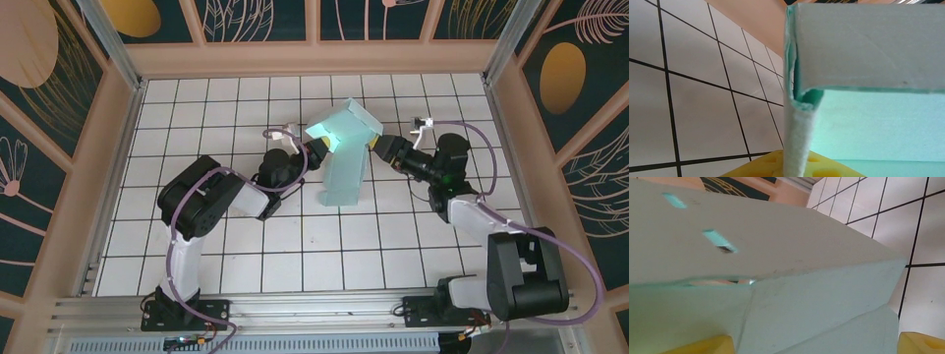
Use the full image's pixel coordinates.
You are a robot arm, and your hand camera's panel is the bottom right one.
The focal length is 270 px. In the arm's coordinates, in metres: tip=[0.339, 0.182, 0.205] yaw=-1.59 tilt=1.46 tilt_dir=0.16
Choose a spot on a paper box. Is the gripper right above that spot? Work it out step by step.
Paper box: at (762, 254)
Where the gripper would land: (814, 347)
Offset right in the image ≈ 0.003 m
Offset up in the image ≈ 0.032 m
Image right, in the arm's axes = (cos(yaw), sin(yaw)) = (cos(-1.59), sin(-1.59)) = (-0.019, -1.000)
Image up, in the arm's axes = (-sin(yaw), cos(yaw)) = (1.000, -0.019)
Move = offset right * image right + offset up * image up = 0.003 * (-0.019, -1.000) + 0.032 * (1.000, -0.019) = (0.032, -0.004) m
Goal = tip + move = (0.339, 0.182) + (0.032, -0.004) = (0.371, 0.178) m
Length of the move = sqrt(0.032^2 + (-0.004)^2) = 0.032 m
Lined up (within 0.02 m)? 0.032 >= 0.02, so no
